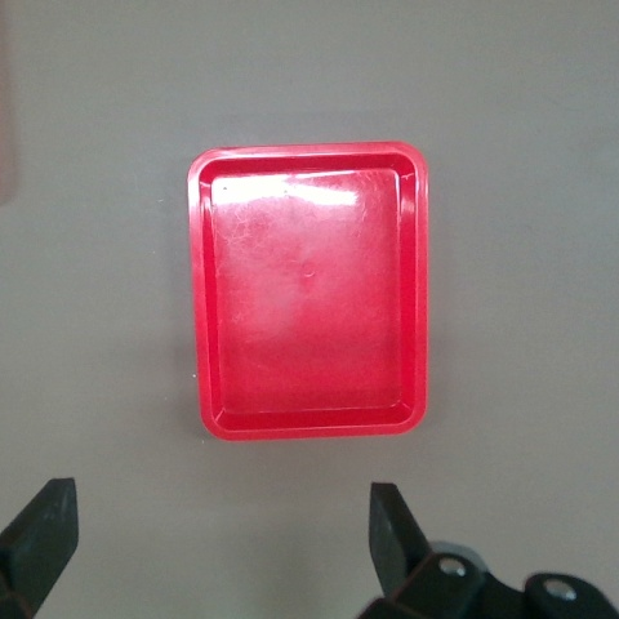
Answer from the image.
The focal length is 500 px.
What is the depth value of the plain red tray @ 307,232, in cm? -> 58.2
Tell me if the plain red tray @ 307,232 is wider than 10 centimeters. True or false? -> True.
